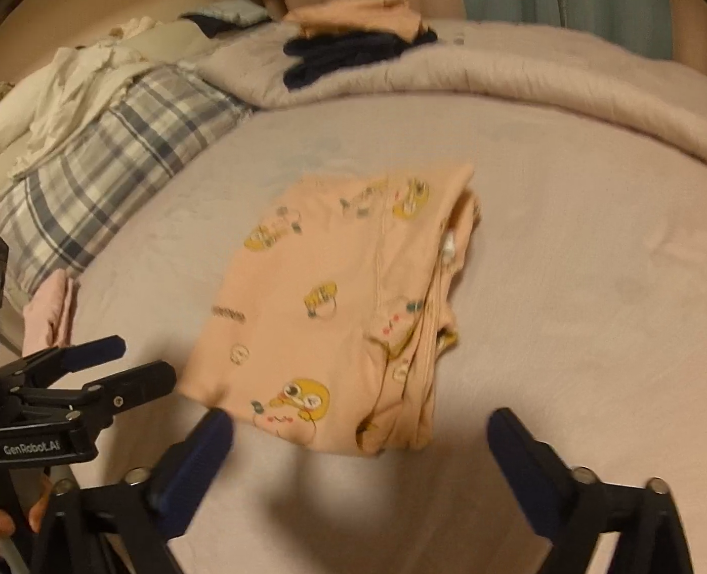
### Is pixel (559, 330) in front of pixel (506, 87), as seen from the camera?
yep

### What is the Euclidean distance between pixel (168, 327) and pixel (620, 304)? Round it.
36 cm

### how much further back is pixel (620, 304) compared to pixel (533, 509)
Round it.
8 cm

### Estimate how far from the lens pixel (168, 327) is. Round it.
26 cm

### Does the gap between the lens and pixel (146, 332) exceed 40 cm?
nope

